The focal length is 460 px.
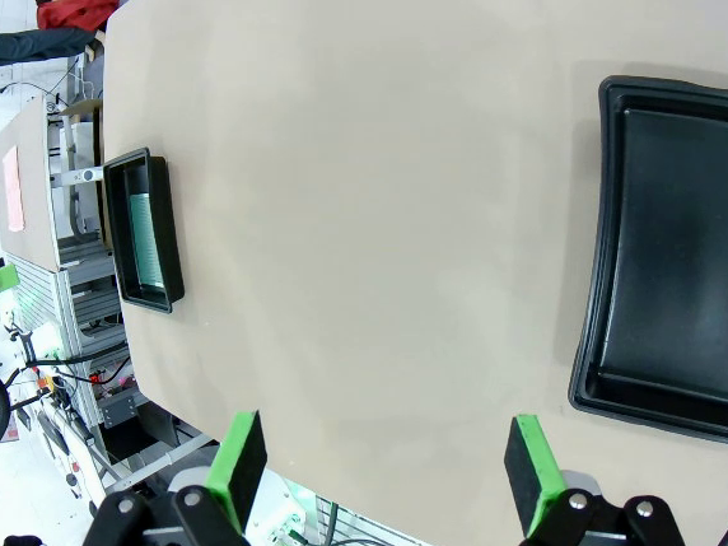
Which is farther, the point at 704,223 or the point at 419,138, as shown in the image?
the point at 419,138

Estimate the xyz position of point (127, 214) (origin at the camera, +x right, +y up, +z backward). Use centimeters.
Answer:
(-31.4, 8.1, -54.8)

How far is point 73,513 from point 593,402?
3.000 meters

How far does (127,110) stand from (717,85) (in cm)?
61.8

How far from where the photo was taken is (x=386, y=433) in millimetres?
377

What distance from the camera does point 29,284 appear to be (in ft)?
5.056

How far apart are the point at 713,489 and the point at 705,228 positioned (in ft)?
0.590

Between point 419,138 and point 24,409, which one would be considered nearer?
point 419,138

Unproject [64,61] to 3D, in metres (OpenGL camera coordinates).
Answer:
(-2.047, 1.466, -2.394)

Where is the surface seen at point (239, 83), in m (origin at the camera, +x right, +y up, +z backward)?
(-0.116, 0.178, -0.390)

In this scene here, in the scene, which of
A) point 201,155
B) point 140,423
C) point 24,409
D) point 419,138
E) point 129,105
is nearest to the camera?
point 419,138

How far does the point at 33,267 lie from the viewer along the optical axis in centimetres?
144.3

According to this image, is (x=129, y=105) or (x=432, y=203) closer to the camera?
(x=432, y=203)

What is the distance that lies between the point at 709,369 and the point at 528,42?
230 millimetres

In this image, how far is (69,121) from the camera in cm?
173.0

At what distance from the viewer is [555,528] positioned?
0.257 feet

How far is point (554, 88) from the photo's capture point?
0.794 ft

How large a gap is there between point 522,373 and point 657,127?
18.2 centimetres

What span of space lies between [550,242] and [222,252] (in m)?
0.321

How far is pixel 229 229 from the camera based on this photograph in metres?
0.438

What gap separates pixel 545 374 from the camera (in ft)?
0.931

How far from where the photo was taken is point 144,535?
83 mm

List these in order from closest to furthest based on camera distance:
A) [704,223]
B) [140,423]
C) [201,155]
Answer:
[704,223]
[201,155]
[140,423]
